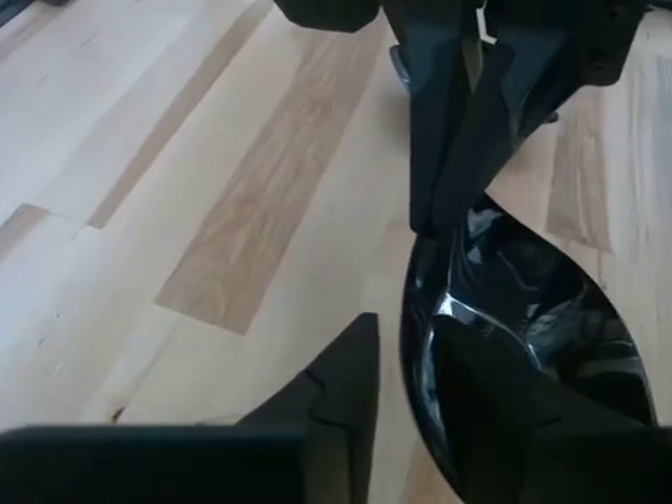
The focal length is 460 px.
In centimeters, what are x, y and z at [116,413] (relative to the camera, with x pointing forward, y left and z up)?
(19.0, 8.9, -6.6)

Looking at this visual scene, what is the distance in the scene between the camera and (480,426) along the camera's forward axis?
74 millimetres

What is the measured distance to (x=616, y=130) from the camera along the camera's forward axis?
0.306 meters

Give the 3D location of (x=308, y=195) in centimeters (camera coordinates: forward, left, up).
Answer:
(25.6, 1.5, 3.1)

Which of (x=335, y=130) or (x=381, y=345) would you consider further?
(x=335, y=130)

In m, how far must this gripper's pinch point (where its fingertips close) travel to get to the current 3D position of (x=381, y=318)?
0.114

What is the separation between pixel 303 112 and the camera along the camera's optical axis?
0.950 feet

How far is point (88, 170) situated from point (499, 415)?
255 millimetres

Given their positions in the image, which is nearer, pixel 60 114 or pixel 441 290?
pixel 441 290

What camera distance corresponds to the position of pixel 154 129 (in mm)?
273

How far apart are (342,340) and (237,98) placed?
24.0 centimetres

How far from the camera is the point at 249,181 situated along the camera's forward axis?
0.847ft

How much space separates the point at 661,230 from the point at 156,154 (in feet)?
0.989

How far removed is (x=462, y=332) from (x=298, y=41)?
0.961ft

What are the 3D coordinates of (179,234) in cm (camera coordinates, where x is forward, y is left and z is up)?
(23.7, 7.9, 0.9)

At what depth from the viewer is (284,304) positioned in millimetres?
221

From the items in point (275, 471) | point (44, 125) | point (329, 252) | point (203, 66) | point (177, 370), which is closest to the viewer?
point (275, 471)

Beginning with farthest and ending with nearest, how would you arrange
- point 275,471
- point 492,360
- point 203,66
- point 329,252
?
1. point 203,66
2. point 329,252
3. point 492,360
4. point 275,471

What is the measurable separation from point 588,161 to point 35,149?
331 millimetres

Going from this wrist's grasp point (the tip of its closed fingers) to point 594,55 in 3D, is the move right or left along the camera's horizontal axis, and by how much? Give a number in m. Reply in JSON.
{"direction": "right", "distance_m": 0.059}

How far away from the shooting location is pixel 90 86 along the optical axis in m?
0.288

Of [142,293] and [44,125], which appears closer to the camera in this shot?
[142,293]

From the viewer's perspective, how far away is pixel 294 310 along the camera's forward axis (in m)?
0.220

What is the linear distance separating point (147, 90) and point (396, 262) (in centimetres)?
19.0

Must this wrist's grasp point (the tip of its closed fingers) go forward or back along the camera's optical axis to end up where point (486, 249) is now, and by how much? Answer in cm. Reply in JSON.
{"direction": "forward", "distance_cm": 2.3}

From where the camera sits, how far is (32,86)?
28.4 cm

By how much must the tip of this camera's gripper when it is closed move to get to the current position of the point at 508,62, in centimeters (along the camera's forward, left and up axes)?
(0.9, -2.9, 6.9)
